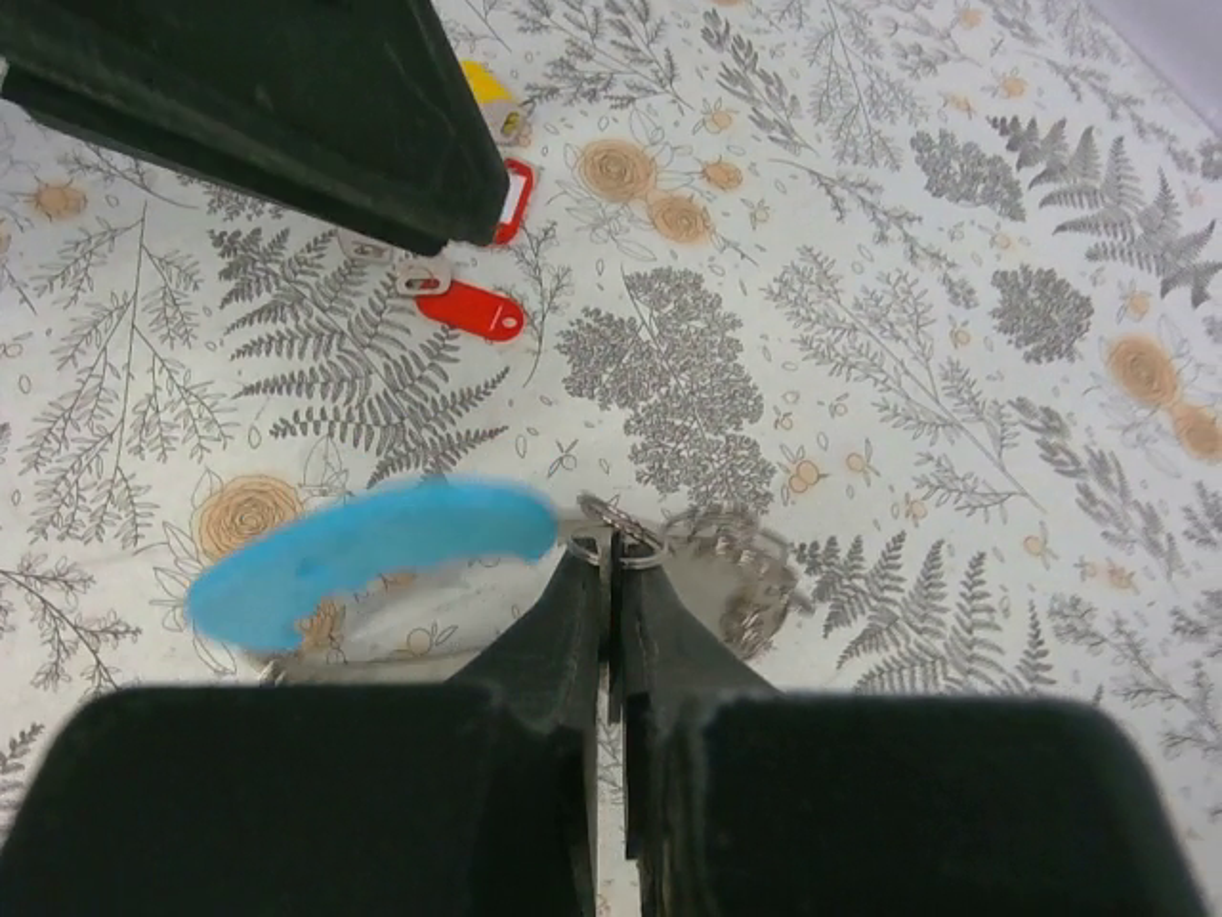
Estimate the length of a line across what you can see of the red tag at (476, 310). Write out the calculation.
Actual size ≈ 4.1 cm
Edges: (435, 295), (523, 328)
Apparent size = √((523 - 435)² + (328 - 295)²) = 94 px
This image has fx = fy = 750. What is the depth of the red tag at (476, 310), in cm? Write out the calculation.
Distance = focal length × actual size / apparent size = 750 × 4.1 / 94 = 32.7 cm
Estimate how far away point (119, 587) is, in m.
0.267
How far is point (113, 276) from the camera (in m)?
0.310
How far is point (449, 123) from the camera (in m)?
0.112
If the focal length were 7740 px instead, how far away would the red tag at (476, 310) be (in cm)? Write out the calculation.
Distance = focal length × actual size / apparent size = 7740 × 4.1 / 94 = 337.6 cm
